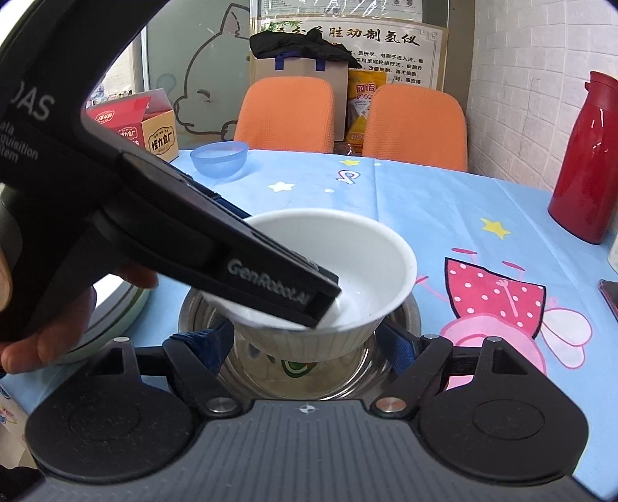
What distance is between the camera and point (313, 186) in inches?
16.38

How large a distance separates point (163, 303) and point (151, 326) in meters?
0.026

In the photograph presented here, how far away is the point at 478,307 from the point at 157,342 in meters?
0.265

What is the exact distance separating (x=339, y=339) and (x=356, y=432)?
2.15 inches

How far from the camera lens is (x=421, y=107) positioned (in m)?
0.842

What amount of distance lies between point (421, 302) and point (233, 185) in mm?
320

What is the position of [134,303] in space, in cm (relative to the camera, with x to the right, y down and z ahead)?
(-13.0, 3.9, 18.5)

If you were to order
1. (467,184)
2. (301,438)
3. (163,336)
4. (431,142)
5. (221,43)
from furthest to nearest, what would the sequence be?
(221,43)
(431,142)
(467,184)
(163,336)
(301,438)

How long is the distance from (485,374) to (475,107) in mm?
1373

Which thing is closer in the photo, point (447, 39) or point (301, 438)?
point (301, 438)

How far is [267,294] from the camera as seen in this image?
88mm

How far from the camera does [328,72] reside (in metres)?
1.054

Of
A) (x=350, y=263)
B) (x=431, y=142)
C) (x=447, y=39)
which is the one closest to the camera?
(x=350, y=263)

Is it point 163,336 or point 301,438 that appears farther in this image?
point 163,336

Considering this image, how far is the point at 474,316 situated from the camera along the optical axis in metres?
0.211

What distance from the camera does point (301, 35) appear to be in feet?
3.395

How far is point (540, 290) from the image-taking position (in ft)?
0.762

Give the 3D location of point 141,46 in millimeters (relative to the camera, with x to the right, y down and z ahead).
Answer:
(-1054, -1289, 1236)

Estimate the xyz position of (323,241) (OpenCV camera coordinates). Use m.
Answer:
(0.008, -0.006, 0.166)

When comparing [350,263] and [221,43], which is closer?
[350,263]

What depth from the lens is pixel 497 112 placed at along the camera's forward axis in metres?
0.812

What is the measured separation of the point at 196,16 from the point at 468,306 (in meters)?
1.798

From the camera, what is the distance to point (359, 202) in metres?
0.377
